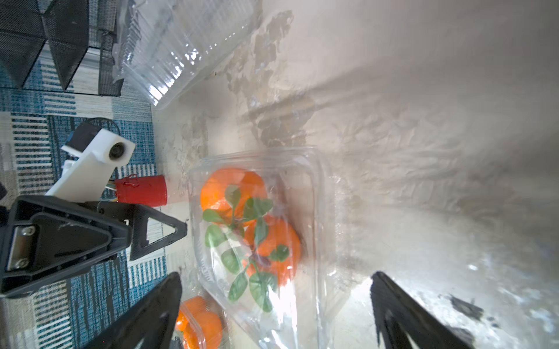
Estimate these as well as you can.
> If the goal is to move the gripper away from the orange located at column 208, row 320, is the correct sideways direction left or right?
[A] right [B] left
A
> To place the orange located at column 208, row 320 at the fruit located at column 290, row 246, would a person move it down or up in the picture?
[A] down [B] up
B
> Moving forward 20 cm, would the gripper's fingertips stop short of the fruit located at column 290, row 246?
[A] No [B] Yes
A
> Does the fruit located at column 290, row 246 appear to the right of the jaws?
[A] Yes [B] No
A
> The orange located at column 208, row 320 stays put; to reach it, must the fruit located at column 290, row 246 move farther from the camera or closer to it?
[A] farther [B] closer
A
